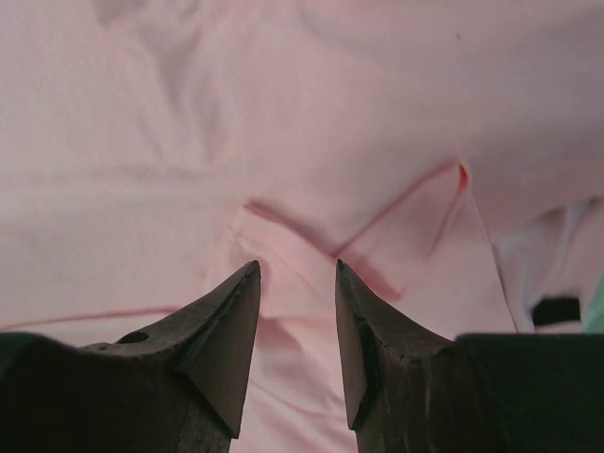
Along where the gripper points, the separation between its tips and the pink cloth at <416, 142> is 6.3 cm.
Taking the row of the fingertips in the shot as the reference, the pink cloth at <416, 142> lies above it.
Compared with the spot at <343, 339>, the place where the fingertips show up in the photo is higher.
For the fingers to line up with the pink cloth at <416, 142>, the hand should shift 5.6 cm to the right.
